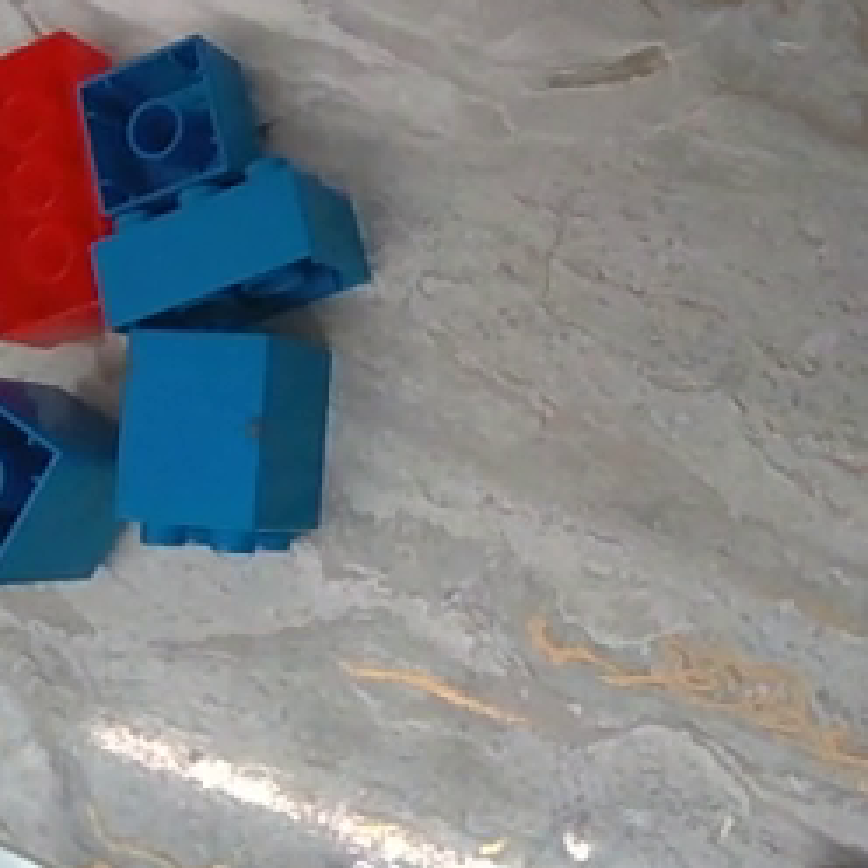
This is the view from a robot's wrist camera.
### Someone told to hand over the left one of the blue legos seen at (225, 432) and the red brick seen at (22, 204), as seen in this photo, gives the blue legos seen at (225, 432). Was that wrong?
Yes

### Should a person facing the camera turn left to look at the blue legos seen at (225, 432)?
No

